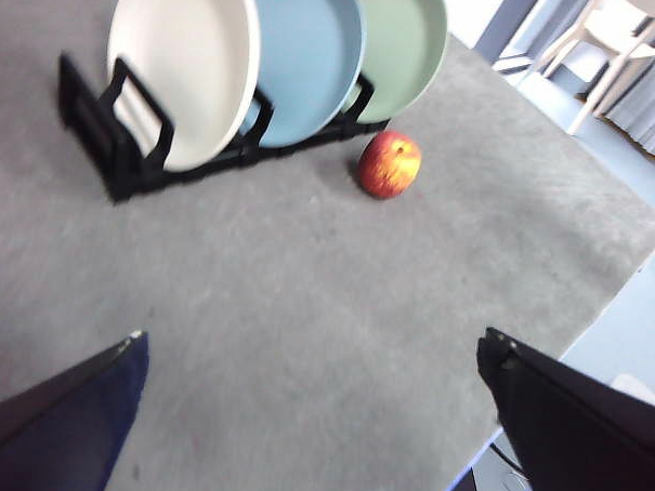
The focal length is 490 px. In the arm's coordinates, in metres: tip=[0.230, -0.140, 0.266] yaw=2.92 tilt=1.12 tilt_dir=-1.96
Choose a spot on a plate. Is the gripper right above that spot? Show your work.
Plate: pixel (190, 40)
Spot straight below the gripper: below the image
Error right in the image ≈ -0.083 m
Error up in the image ≈ 0.406 m
Image right, in the arm's axes = (cos(yaw), sin(yaw)) = (cos(2.92), sin(2.92)) = (-0.976, 0.220)
Image up, in the arm's axes = (-sin(yaw), cos(yaw)) = (-0.220, -0.976)
Move = error right × image right + error up × image up = -0.083 × (-0.976, 0.220) + 0.406 × (-0.220, -0.976) = (-0.008, -0.415) m
Target = tip + move = (0.230, -0.140) + (-0.008, -0.415) = (0.222, -0.555) m
Distance to move = √((-0.008)² + (-0.415)²) = 0.415 m
Lined up (within 0.02 m)? 0.415 ≥ 0.02, so no
